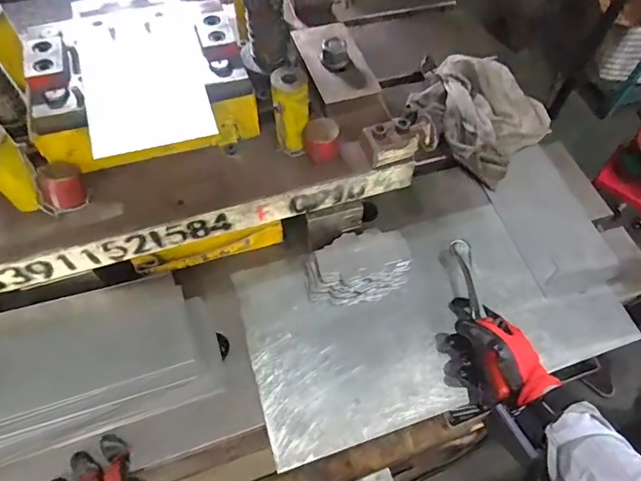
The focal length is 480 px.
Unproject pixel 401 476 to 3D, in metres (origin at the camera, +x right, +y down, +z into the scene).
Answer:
(0.225, 0.653, 1.286)

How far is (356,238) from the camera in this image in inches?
25.24

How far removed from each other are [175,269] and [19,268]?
6.46 inches

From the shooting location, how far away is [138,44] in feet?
1.90

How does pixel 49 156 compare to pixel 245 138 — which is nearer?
pixel 49 156

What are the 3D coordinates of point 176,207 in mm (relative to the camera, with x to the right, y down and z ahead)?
(-163, -37, 564)

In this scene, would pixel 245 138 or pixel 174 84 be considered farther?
pixel 245 138

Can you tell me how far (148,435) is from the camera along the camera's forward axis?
785 millimetres

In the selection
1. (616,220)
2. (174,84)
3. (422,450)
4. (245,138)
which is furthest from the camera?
(422,450)

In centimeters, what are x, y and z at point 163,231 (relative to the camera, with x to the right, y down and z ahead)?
(-17.5, -1.0, 55.5)

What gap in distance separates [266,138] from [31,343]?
37.0 cm

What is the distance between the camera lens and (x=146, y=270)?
2.070ft

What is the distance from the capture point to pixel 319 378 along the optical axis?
0.58 metres

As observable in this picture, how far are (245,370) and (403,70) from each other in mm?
627

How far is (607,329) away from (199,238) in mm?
540

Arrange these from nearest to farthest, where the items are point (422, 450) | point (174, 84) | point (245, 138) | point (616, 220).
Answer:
point (174, 84) → point (245, 138) → point (616, 220) → point (422, 450)

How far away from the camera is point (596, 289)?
64.3cm

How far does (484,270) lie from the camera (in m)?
0.66

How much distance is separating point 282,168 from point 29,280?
1.008 feet

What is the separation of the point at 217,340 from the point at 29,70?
1.172ft

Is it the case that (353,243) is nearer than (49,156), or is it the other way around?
(49,156)

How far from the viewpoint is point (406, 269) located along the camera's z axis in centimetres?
63.1

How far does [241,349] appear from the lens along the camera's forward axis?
1.990ft
